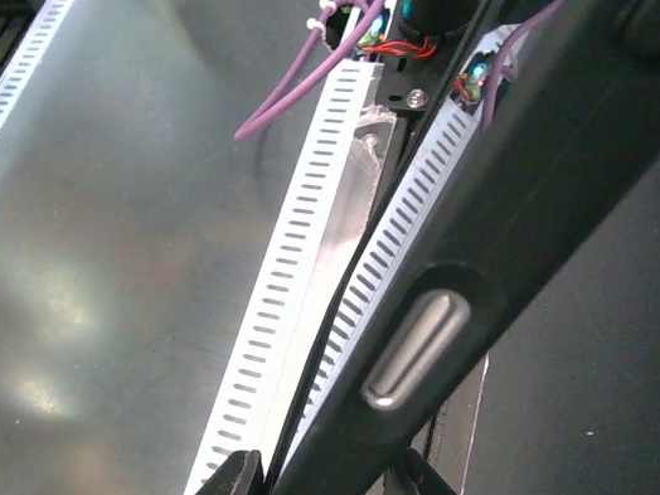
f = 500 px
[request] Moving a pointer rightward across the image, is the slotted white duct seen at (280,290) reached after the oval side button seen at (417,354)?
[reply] No
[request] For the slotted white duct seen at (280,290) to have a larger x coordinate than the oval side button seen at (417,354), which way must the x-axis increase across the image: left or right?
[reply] Left
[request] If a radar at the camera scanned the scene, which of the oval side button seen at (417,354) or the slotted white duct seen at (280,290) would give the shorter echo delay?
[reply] The oval side button
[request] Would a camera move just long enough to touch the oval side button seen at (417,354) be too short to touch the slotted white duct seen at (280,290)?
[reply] Yes
